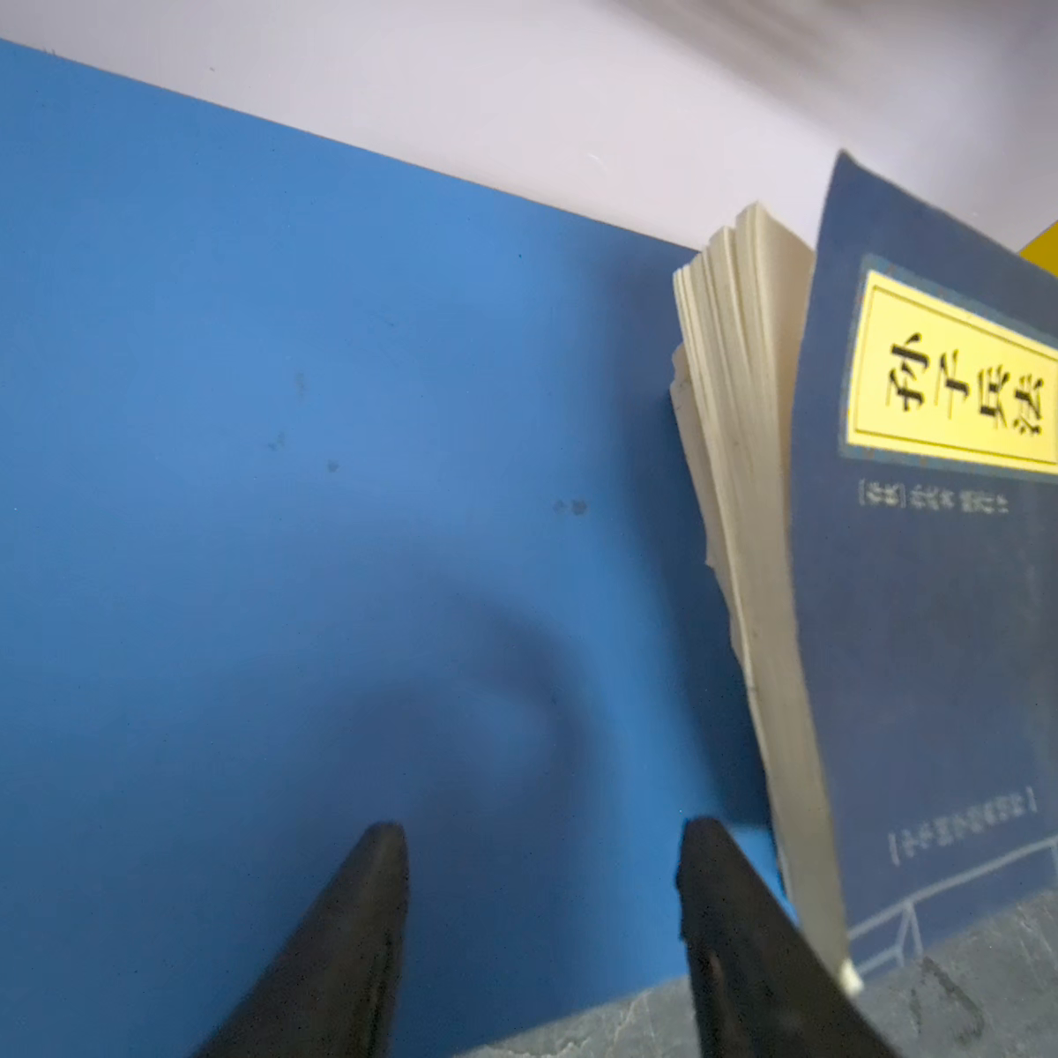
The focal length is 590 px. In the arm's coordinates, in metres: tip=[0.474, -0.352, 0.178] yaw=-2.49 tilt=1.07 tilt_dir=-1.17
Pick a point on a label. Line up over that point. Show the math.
Label: at (954, 387)
Where the gripper would land: (485, 869)
Offset right in the picture ≈ 0.085 m
Offset up in the picture ≈ 0.087 m
Picture right, in the arm's axes = (cos(yaw), sin(yaw)) = (cos(-2.49), sin(-2.49)) = (-0.795, -0.606)
Picture up, in the arm's axes = (-sin(yaw), cos(yaw)) = (0.606, -0.795)
Move = offset right * picture right + offset up * picture up = 0.085 * (-0.795, -0.606) + 0.087 * (0.606, -0.795) = (-0.015, -0.121) m
Target = tip + move = (0.474, -0.352) + (-0.015, -0.121) = (0.459, -0.473) m
Length of the move = sqrt((-0.015)^2 + (-0.121)^2) = 0.122 m
Lined up to begin with (within 0.02 m)? 0.122 >= 0.02, so no
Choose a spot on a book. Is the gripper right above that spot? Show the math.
Book: at (994, 699)
Where the gripper would land: (485, 869)
Offset right in the picture ≈ 0.102 m
Offset up in the picture ≈ 0.029 m
Picture right, in the arm's axes = (cos(yaw), sin(yaw)) = (cos(-2.49), sin(-2.49)) = (-0.795, -0.606)
Picture up, in the arm's axes = (-sin(yaw), cos(yaw)) = (0.606, -0.795)
Move = offset right * picture right + offset up * picture up = 0.102 * (-0.795, -0.606) + 0.029 * (0.606, -0.795) = (-0.064, -0.085) m
Target = tip + move = (0.474, -0.352) + (-0.064, -0.085) = (0.410, -0.437) m
Length of the move = sqrt((-0.064)^2 + (-0.085)^2) = 0.106 m
Lined up (within 0.02 m)? 0.106 >= 0.02, so no
